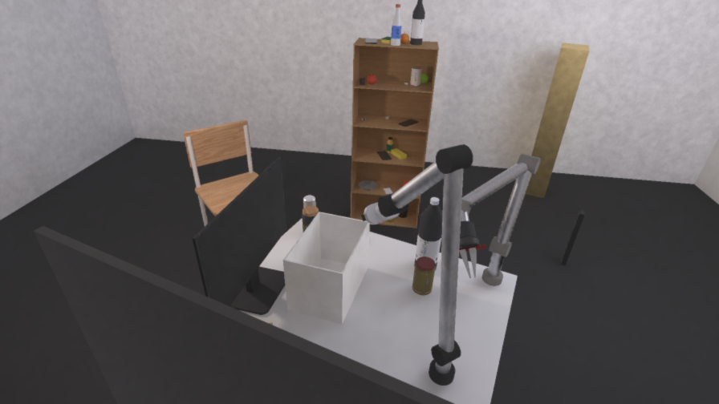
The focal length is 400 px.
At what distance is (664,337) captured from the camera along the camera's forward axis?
2298 millimetres

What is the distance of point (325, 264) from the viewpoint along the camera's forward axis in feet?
5.210

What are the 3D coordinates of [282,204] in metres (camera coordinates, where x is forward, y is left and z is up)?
(1.546, 0.296, -0.008)

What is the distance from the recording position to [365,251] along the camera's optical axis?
1484 mm

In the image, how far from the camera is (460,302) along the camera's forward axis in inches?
56.39

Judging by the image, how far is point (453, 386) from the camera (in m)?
1.148

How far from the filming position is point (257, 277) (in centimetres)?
144.9

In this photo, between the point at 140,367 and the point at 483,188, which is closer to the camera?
the point at 140,367

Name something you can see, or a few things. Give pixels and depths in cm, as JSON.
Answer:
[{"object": "monitor", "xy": [245, 245], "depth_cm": 129.9}, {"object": "jar", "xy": [424, 276], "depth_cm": 140.3}, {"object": "bottle", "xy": [429, 232], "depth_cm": 146.0}]

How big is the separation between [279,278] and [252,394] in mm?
762

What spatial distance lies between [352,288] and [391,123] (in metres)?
1.727

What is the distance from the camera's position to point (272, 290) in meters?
1.445

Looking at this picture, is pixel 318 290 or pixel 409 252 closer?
pixel 318 290

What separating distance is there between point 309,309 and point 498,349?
2.041ft

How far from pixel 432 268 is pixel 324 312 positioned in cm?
40.2

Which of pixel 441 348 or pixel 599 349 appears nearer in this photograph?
pixel 441 348

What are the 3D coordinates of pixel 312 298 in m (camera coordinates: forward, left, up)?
(1.315, 0.154, -0.317)

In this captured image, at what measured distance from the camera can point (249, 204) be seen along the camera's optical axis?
128.0 centimetres
